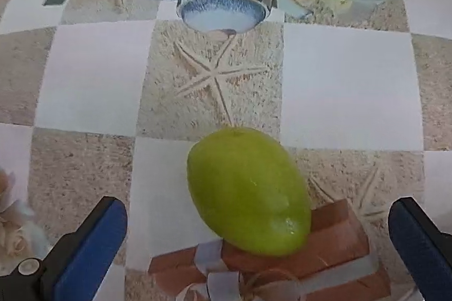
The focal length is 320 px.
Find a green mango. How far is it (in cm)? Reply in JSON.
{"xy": [247, 191], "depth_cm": 9.9}
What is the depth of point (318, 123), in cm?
13.9
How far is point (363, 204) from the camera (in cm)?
12.7
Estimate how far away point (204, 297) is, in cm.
11.9
